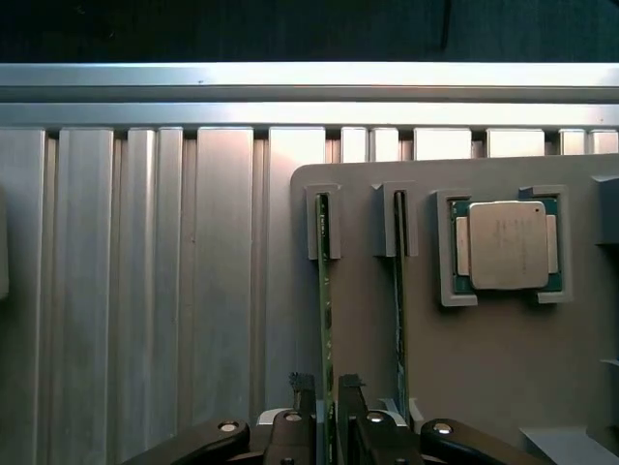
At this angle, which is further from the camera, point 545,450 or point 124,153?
point 124,153

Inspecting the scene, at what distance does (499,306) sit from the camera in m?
0.197

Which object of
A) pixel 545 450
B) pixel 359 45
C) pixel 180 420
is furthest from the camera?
pixel 359 45

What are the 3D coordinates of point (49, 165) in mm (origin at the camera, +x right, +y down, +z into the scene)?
(-148, -41, 215)

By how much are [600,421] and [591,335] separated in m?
0.045

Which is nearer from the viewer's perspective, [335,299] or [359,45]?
[335,299]

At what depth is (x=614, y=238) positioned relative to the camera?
0.618 feet

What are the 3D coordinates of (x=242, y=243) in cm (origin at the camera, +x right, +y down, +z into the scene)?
(-3.6, 0.4, 20.9)

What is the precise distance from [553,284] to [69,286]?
10.09 inches

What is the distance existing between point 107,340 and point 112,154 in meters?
0.104

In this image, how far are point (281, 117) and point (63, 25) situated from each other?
1236 mm

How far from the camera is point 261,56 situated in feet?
3.532

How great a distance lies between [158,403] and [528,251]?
20.9 centimetres

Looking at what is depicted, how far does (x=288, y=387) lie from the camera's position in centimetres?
20.4

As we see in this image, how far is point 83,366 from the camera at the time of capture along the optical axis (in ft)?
0.687

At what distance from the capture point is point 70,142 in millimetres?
213

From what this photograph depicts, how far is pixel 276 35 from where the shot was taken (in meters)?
1.079

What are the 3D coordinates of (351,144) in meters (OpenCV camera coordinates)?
(0.024, -0.051, 0.210)

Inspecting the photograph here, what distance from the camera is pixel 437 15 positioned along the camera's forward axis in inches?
42.53

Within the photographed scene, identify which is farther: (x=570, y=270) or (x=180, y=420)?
(x=180, y=420)

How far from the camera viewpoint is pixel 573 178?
20.0cm

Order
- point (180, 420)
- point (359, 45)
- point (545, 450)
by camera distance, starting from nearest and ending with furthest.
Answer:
1. point (545, 450)
2. point (180, 420)
3. point (359, 45)

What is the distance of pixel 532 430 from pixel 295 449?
0.174 meters
